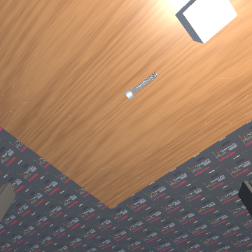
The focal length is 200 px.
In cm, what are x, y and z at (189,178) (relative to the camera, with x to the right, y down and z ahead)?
(41.4, 34.7, 128.3)

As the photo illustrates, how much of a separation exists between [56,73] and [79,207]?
127.9 centimetres

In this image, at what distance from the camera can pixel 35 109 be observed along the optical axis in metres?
0.42

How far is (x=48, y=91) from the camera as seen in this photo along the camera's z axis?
15.68 inches

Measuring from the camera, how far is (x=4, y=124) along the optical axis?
43.5cm

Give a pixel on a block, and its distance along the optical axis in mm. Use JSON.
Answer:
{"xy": [205, 17], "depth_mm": 285}

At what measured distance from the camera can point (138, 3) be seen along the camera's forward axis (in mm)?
325

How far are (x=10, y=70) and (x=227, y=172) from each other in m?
1.30

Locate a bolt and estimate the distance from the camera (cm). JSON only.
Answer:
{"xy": [140, 86], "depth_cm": 37.5}

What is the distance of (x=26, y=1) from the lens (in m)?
0.33

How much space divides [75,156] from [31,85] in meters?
0.19

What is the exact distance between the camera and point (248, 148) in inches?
45.85

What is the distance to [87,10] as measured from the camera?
0.33 m

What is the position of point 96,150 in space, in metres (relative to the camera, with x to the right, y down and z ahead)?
(-0.071, 0.058, 0.463)

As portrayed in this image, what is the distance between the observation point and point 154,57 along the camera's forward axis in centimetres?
36.4
